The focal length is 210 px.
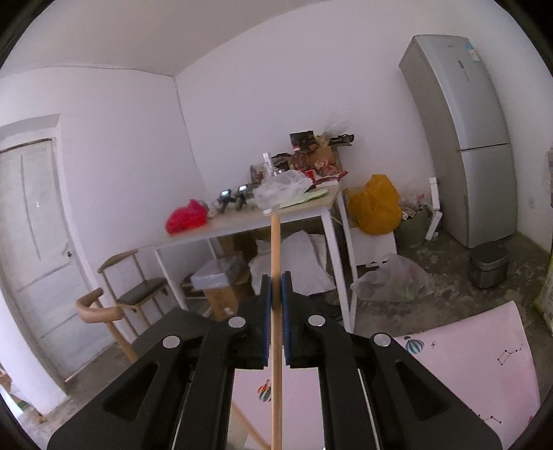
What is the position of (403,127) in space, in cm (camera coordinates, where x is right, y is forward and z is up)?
(116.6, 148.8, 90.4)

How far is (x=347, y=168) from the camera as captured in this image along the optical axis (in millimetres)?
1799

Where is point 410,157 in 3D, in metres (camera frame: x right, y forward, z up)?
(1.224, 1.542, 0.641)

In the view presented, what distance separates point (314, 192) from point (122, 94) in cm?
231.2

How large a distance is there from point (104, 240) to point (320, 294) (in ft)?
5.740

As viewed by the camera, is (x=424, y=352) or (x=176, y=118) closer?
(x=424, y=352)

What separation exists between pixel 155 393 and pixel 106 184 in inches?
79.26

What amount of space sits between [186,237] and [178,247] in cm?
109.7

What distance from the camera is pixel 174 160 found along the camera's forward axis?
215.0 cm

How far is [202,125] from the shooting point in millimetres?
2252

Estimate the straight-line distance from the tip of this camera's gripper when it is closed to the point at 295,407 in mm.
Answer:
311

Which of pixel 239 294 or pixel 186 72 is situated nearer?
pixel 239 294

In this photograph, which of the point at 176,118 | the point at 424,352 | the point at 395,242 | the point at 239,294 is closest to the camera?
the point at 424,352

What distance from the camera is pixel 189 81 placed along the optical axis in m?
2.145

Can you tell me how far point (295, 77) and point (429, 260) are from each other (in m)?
2.022

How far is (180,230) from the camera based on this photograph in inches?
47.11

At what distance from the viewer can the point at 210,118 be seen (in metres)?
2.182

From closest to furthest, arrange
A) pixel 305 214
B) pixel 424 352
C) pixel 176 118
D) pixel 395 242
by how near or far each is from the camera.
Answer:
1. pixel 424 352
2. pixel 305 214
3. pixel 395 242
4. pixel 176 118

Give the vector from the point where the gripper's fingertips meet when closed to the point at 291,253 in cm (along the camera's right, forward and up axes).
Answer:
(11.7, 129.9, -12.6)

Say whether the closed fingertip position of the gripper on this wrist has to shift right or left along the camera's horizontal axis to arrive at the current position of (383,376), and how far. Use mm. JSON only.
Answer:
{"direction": "right", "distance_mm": 34}

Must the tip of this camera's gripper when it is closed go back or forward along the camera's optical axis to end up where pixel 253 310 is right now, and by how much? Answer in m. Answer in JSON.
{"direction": "back", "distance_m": 0.041}

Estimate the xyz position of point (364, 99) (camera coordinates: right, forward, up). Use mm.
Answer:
(829, 1549, 1172)

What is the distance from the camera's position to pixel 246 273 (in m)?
1.389

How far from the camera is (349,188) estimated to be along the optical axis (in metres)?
1.673

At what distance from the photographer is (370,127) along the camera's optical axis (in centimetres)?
161.3

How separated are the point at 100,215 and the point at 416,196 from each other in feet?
8.823

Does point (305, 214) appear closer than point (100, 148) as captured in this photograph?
Yes
